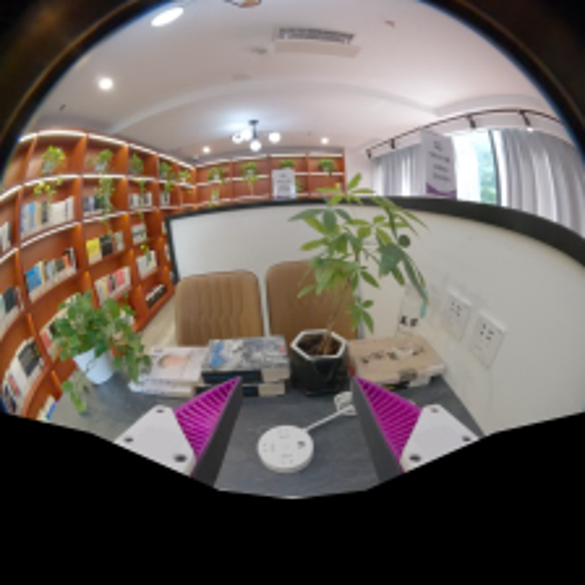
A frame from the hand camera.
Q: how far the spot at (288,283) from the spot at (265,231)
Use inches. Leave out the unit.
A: 23.1
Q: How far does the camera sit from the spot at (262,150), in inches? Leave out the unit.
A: 159.5
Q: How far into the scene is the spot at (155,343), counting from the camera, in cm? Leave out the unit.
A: 206.3
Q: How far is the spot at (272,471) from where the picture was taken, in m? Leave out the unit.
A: 0.312
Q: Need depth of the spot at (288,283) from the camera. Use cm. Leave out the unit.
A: 103.2
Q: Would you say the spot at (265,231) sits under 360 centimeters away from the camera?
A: Yes
